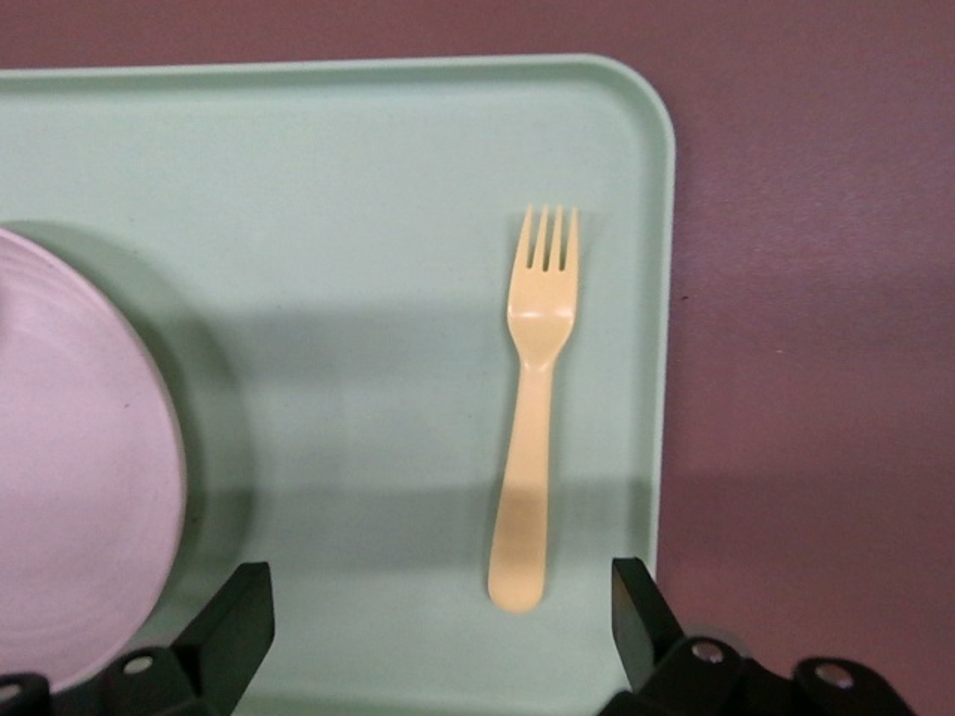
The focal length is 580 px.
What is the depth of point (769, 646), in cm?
23.2
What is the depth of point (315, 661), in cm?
24.8
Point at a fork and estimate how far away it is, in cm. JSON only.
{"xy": [533, 410], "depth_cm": 22.0}
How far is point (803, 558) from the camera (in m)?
0.226
